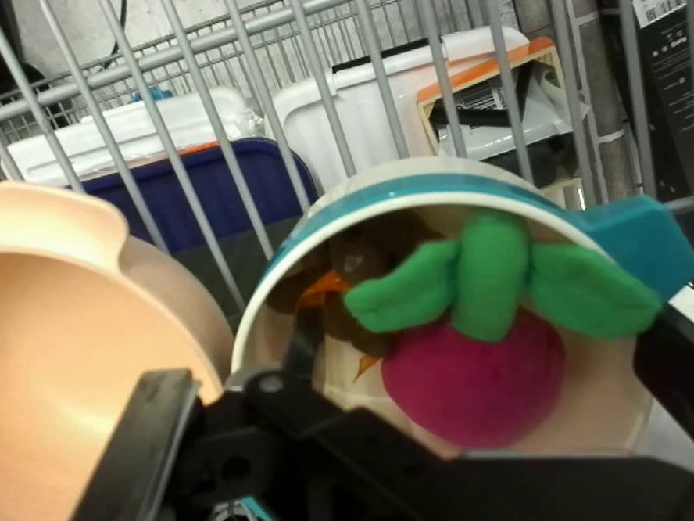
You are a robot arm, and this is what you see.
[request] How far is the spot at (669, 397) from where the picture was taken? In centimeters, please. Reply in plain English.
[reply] Relative to the camera, the spot at (669, 397) sits at a depth of 13.5 centimetres.
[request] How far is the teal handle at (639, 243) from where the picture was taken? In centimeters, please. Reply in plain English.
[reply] Relative to the camera, the teal handle at (639, 243) sits at a depth of 14.6 centimetres.
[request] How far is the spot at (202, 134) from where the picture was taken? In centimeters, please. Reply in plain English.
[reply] Relative to the camera, the spot at (202, 134) sits at a depth of 61.8 centimetres.
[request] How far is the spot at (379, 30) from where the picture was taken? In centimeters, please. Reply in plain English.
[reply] Relative to the camera, the spot at (379, 30) sits at a depth of 77.7 centimetres.
